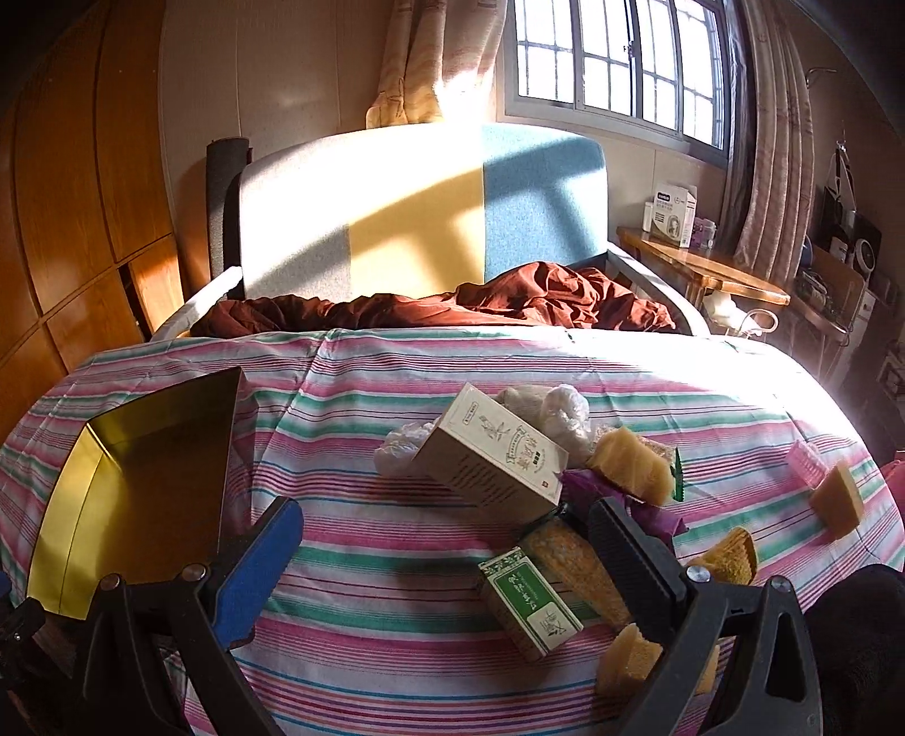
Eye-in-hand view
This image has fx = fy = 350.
grip width for the box @ x=504, y=466 (m)	0.069
real distance the striped bedspread @ x=378, y=634 to the box @ x=504, y=466 (m)	0.141
